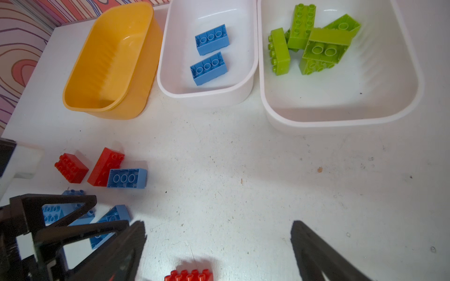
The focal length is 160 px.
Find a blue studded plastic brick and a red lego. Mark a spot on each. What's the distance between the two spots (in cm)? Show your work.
Blue studded plastic brick: at (211, 40), depth: about 30.8 cm
Red lego: at (111, 157), depth: about 29.0 cm
Gap across the image: about 28.1 cm
Depth gap = 30.8 - 29.0 = 1.8 cm
Straight-line distance = sqrt(gap across the image^2 + depth gap^2) = sqrt(28.1^2 + 1.8^2) = 28.2 cm
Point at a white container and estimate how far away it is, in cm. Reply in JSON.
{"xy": [194, 16], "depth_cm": 35.1}
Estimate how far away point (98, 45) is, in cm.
37.1
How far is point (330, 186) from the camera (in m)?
0.212
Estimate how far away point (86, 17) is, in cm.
54.0
